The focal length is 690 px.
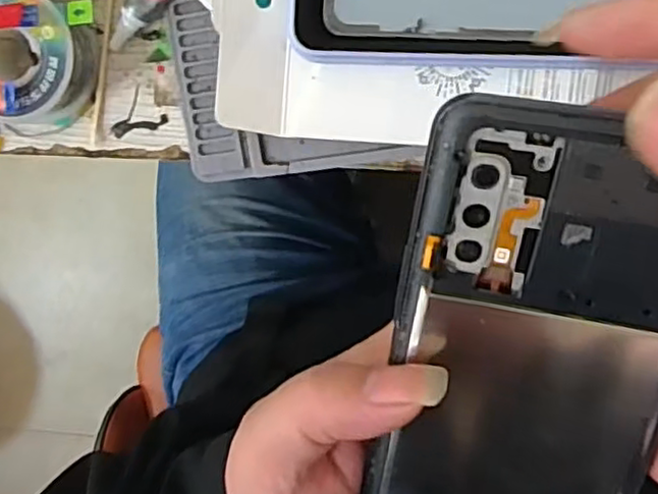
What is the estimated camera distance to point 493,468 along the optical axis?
0.209 metres

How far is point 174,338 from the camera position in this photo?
0.550 m

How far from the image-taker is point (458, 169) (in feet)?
0.568

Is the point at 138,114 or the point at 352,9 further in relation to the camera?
the point at 138,114

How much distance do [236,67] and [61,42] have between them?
0.070 m

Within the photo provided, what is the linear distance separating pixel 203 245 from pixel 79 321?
69.2 cm

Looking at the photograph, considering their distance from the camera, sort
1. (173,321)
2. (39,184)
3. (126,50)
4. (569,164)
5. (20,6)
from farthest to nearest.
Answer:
1. (39,184)
2. (173,321)
3. (126,50)
4. (20,6)
5. (569,164)

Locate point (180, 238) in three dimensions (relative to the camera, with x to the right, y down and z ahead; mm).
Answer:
(-122, -7, 554)

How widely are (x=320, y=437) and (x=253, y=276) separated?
1.109ft

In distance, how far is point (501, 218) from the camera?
17.9cm

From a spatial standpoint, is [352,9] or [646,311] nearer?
[646,311]

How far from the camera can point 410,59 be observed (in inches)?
10.28

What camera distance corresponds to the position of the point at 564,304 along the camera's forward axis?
186 millimetres

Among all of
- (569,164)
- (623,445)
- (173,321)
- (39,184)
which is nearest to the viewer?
(569,164)

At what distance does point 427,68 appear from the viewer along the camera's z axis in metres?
0.263

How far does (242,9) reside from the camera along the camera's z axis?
0.254 m

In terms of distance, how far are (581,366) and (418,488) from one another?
64 millimetres

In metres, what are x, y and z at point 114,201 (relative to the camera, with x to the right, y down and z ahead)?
(-0.350, -0.075, 1.084)

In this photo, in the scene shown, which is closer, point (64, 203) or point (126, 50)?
point (126, 50)

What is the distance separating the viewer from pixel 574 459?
205 millimetres

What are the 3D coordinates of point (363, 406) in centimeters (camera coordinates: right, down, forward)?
(0.8, 4.2, 19.1)

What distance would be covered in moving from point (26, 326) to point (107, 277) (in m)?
0.172

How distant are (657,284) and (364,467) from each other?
101 mm
